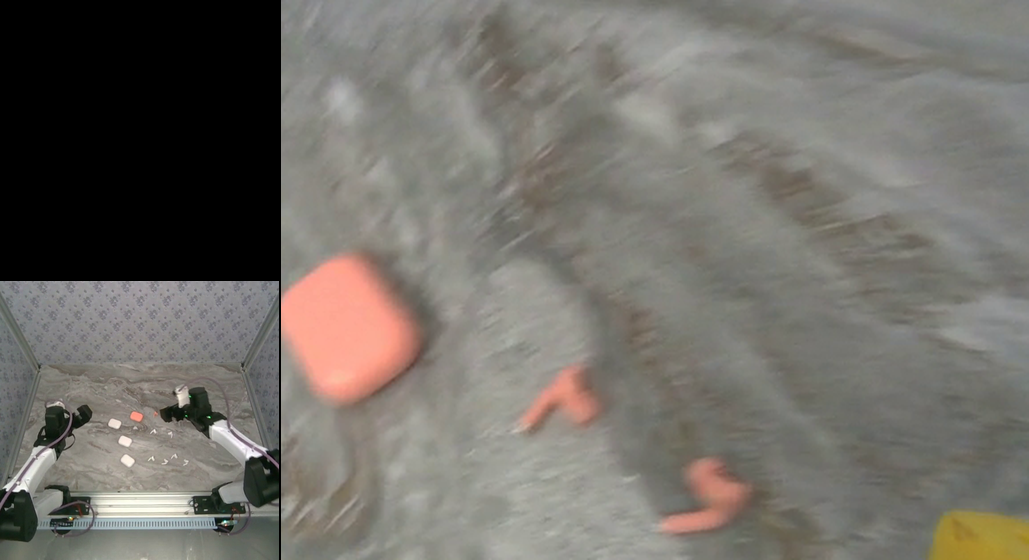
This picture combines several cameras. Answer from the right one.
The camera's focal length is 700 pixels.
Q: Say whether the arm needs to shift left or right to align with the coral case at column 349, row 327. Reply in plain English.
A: Compared with the jaws, the coral case at column 349, row 327 is off to the left.
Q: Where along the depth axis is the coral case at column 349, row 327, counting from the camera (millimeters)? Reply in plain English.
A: Seen from the camera, the coral case at column 349, row 327 lies at a depth of 267 mm.
